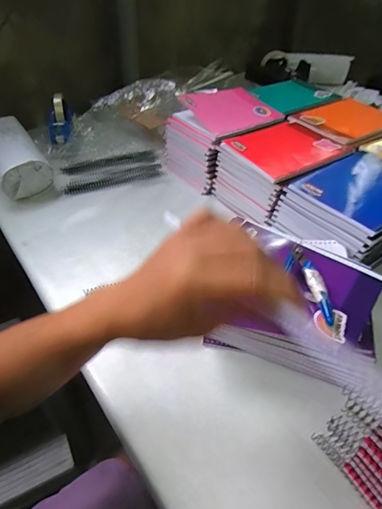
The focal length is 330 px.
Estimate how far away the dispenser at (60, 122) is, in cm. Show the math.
Endpoints: (60, 93), (60, 144)
Actual size ≈ 13.0 cm
Size in the image = 144 - 93 = 51 px
Distance from the camera = focal length × actual size / size in the image = 330 × 13.0 / 51 = 84.1 cm
